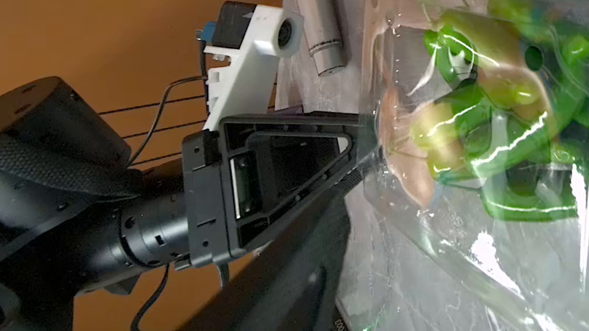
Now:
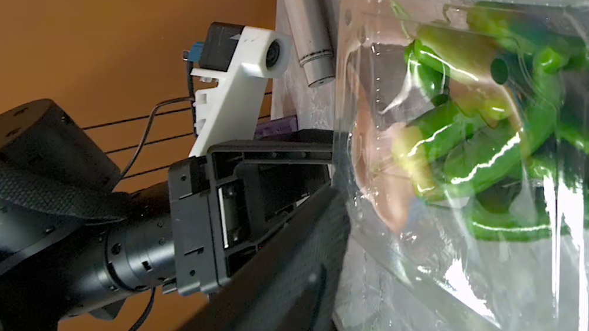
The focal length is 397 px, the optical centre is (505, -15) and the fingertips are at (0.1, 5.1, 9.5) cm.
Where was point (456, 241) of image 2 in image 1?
[480, 217]
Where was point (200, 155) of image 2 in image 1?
[213, 130]
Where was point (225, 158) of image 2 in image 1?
[237, 130]
